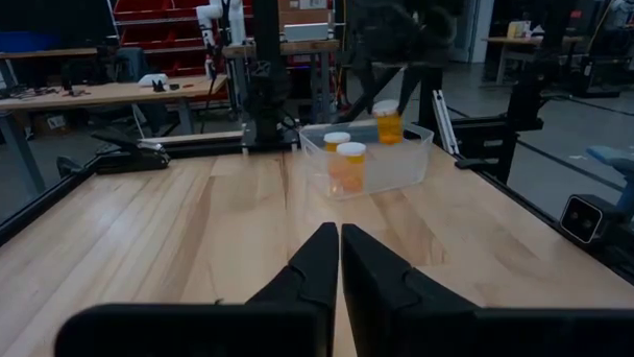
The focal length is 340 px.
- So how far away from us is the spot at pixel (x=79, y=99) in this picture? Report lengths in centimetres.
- Roughly 217.2 cm.
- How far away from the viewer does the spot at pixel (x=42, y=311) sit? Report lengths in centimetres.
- 32.0 cm.
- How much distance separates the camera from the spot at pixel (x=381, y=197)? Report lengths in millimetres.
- 518 mm.
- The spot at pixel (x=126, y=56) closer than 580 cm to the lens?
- yes
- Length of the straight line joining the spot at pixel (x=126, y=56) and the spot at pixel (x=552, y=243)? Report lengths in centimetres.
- ~385.0 cm
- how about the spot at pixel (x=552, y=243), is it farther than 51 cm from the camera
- no
